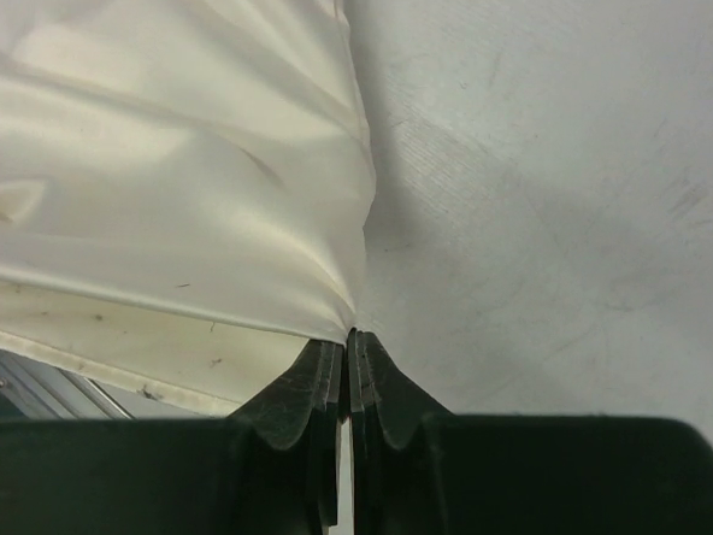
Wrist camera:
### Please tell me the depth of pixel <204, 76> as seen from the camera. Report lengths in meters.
0.322

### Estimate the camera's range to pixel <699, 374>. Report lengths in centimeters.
34.4

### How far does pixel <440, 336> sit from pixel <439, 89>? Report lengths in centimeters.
19.5

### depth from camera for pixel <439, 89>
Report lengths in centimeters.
36.8

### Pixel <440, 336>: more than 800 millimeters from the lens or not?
no

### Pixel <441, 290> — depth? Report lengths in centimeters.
38.3

